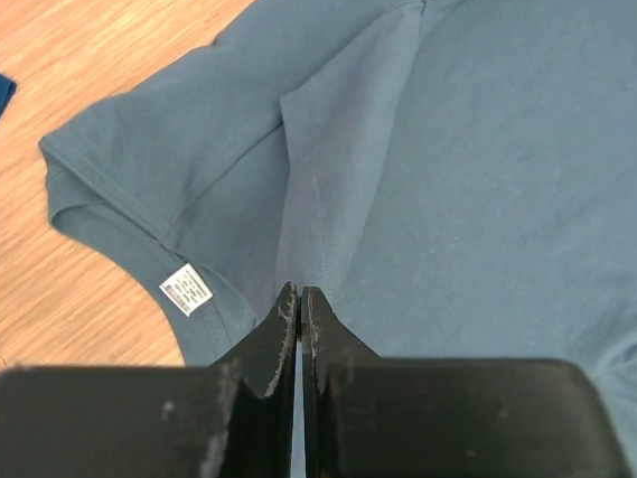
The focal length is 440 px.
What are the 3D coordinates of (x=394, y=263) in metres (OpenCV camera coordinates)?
(0.051, 0.017, 0.298)

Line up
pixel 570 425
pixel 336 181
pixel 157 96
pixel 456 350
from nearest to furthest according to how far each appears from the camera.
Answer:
pixel 570 425, pixel 336 181, pixel 157 96, pixel 456 350

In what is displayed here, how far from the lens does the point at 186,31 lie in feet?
0.94

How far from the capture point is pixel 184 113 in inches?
11.16

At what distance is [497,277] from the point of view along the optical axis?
0.999ft

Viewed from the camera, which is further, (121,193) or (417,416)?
(121,193)

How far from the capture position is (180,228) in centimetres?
28.6

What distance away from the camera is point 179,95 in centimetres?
28.1

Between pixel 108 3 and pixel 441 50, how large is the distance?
22.6cm

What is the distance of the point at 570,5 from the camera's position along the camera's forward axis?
0.31 meters

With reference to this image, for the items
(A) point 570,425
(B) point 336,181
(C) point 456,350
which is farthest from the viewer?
(C) point 456,350

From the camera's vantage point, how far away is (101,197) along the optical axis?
0.922ft

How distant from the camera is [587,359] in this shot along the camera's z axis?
1.013 ft

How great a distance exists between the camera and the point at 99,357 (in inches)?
11.06

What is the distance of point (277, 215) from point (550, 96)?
0.687 feet

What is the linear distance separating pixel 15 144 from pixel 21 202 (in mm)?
37

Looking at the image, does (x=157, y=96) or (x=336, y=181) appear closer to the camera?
(x=336, y=181)

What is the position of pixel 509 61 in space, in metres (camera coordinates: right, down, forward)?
(0.134, -0.125, 0.307)

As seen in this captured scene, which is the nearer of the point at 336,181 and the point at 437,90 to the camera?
the point at 336,181

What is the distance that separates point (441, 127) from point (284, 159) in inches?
4.32

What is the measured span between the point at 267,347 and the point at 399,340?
0.22m

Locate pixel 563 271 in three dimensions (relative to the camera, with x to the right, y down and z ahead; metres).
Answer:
(0.172, 0.023, 0.309)

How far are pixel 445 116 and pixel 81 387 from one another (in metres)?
0.30
